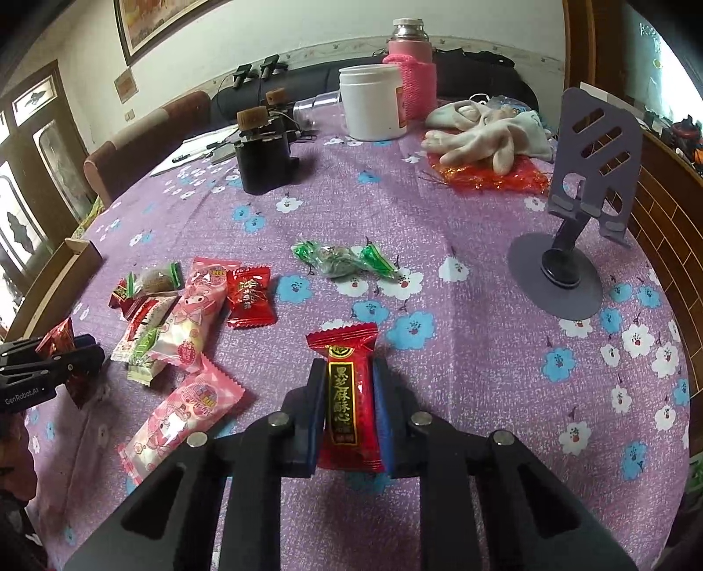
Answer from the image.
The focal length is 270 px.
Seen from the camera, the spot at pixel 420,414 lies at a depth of 0.078 m.
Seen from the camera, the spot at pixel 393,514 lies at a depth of 0.085 m.
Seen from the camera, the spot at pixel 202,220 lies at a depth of 0.250 m.
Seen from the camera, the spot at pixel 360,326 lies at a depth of 0.126 m.
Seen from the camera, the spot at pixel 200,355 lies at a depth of 0.137 m.
